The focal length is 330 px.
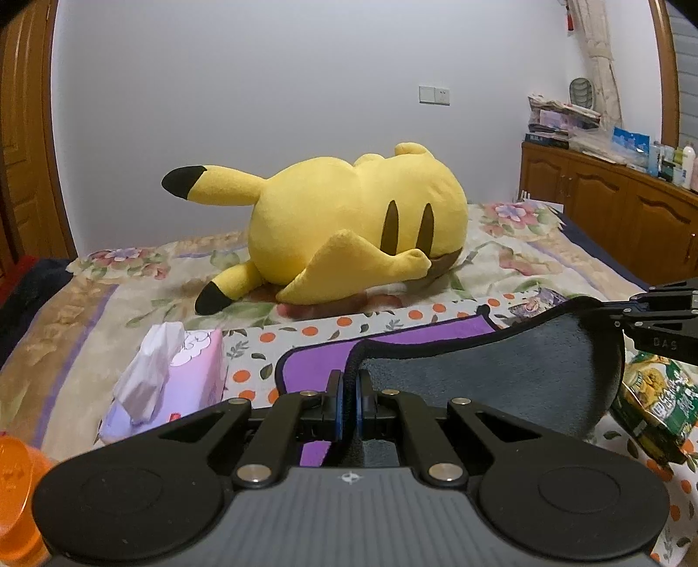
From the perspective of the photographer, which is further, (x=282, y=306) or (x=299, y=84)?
(x=299, y=84)

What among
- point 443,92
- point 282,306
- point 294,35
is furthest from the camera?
point 443,92

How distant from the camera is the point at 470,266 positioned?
643 mm

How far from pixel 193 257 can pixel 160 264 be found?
84 millimetres

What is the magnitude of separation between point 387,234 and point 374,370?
37.8 centimetres

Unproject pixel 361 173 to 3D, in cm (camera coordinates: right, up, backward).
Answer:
(1.5, 22.3, -53.1)

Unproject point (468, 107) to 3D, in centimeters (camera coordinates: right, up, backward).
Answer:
(62.4, 105.0, -144.4)

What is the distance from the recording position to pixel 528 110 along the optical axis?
1482 millimetres

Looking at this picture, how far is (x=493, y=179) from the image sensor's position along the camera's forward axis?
1.687 meters

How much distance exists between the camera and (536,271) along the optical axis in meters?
0.628

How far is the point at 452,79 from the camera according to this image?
135.1 centimetres

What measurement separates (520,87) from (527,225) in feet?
4.133

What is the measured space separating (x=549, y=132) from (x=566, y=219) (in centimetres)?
92.1

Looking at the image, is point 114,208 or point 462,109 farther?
point 462,109

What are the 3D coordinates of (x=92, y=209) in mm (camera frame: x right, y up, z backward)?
(-1376, 495, -1254)

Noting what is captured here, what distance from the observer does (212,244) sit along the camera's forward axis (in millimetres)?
768

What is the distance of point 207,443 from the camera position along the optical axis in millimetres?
68

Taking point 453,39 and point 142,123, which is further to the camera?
point 453,39

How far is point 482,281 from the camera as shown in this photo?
0.592 meters

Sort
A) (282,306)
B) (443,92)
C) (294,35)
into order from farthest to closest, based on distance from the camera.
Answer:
(443,92) → (294,35) → (282,306)

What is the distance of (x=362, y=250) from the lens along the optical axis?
16.95 inches

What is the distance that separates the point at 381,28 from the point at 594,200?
4.338 ft

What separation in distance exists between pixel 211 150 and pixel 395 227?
48.69 inches
